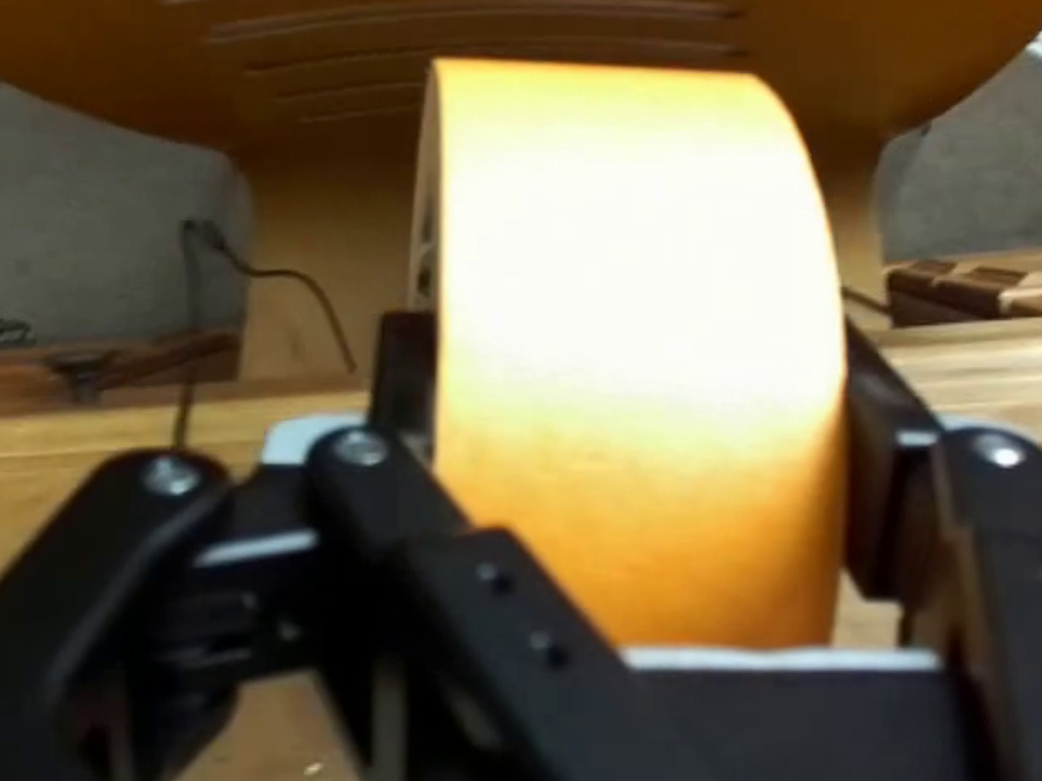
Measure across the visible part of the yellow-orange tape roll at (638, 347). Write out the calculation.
Physical size ≈ 4.8 cm
Edge pixels: (436, 353), (844, 353)
Size in the image = 844 − 436 = 408 px
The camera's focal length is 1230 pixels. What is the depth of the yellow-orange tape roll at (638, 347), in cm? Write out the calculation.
Depth = focal length × physical size ÷ size in the image = 1230 × 4.8 ÷ 408 = 14.5 cm
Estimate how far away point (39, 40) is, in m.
0.470
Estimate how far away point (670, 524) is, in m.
0.142
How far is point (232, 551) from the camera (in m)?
0.115
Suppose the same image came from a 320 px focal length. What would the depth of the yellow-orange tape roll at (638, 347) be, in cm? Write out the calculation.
Depth = focal length × physical size ÷ size in the image = 320 × 4.8 ÷ 408 = 3.8 cm
